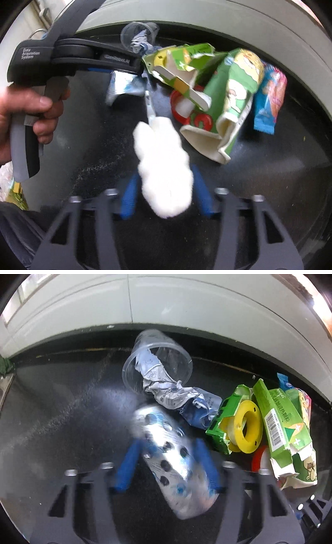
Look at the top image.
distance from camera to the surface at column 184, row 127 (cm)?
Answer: About 12.4 cm
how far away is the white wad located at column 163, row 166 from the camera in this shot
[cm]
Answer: About 8.0 cm
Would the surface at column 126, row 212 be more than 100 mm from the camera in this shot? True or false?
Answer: False
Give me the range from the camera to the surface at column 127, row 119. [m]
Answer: About 0.154 m
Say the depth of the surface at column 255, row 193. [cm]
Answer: About 10.6 cm
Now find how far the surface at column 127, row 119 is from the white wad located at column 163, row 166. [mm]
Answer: About 97 mm
